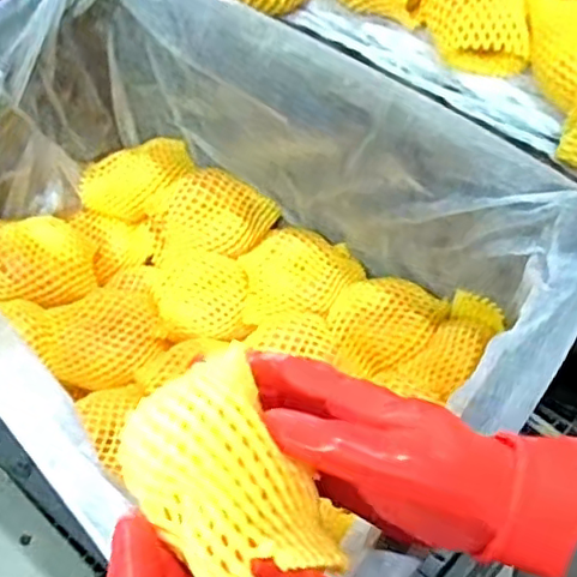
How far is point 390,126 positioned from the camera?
0.507 metres

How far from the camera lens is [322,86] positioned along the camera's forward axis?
1.735 feet

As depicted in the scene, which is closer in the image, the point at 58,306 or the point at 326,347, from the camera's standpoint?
the point at 326,347

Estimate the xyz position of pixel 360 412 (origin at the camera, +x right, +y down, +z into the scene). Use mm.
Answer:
(32, 55, 314)

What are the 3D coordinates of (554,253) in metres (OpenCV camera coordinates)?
(0.165, -0.021, 0.444)

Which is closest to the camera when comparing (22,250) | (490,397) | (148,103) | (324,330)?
(490,397)

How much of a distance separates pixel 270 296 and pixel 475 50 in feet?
0.855

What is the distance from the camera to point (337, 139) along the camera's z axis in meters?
0.555

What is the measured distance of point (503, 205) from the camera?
1.546ft

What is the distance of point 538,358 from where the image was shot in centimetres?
38.5

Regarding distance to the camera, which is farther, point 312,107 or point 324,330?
point 324,330

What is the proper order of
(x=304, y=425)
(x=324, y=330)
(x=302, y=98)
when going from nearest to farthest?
(x=304, y=425)
(x=302, y=98)
(x=324, y=330)

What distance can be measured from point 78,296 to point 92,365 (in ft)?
0.259

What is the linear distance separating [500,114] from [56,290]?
0.413m

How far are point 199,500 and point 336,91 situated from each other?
0.348 m

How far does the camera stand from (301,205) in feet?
2.165

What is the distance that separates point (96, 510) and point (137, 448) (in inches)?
4.35

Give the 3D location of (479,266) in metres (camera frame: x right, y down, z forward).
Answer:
(0.145, -0.015, 0.546)

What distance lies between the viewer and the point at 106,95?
0.726 metres

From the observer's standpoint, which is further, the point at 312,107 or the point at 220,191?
the point at 220,191

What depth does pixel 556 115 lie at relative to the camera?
56.0 cm

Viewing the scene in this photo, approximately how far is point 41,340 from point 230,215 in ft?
0.669

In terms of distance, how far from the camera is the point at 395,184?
53.9 cm
